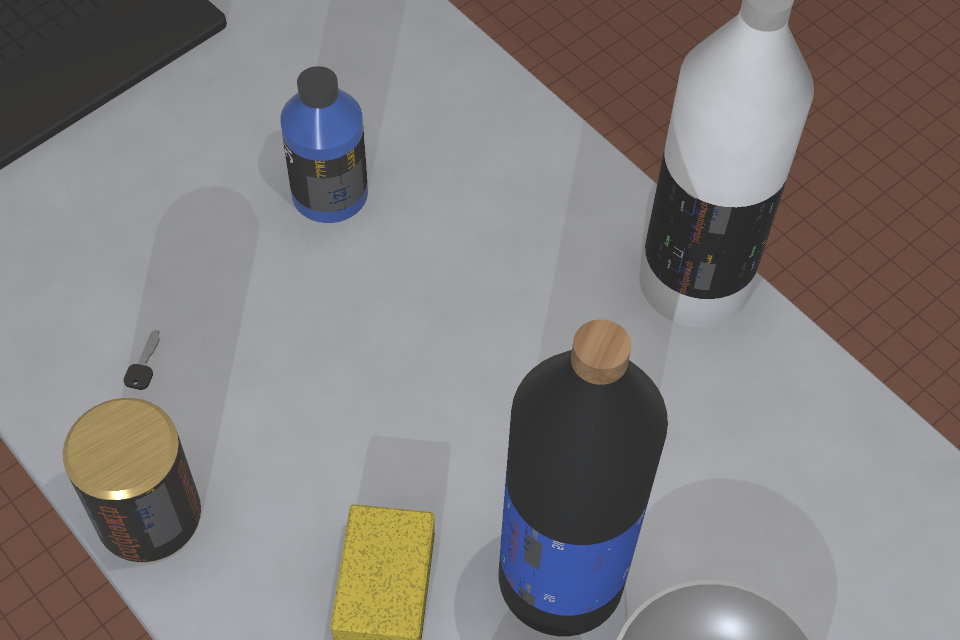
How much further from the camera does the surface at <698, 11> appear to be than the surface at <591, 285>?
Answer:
approx. 1279 millimetres
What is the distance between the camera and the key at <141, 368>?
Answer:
approx. 1078 millimetres
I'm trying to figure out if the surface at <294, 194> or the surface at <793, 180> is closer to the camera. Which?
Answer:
the surface at <294, 194>
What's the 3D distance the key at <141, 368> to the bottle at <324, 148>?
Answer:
approx. 215 millimetres
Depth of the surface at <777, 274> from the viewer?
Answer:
approx. 2126 millimetres
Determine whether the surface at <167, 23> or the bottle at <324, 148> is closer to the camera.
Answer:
the bottle at <324, 148>
